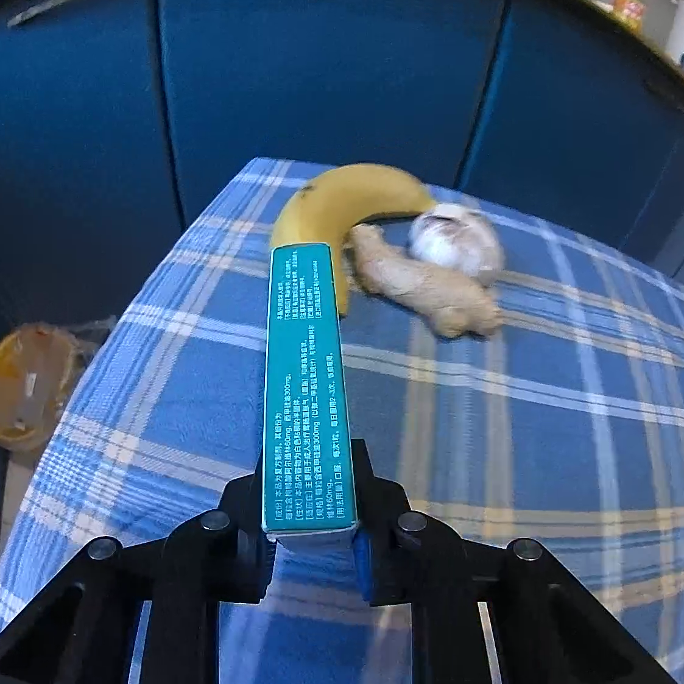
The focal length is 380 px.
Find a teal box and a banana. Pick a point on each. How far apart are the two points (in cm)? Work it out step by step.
Teal box: at (307, 472), depth ≈ 8.1 cm
Banana: at (345, 197), depth ≈ 19.8 cm
Difference across the image ≈ 11.4 cm
Depth difference = 19.8 − 8.1 = 11.7 cm
Distance = √(difference across the image² + depth difference²) = √(11.4² + 11.7²) = 16.3 cm
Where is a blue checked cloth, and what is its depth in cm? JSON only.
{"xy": [605, 428], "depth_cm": 15.2}
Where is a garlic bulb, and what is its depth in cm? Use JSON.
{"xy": [449, 236], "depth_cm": 18.6}
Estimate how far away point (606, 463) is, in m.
0.140
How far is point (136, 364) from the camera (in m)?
0.158
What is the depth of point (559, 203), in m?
0.502
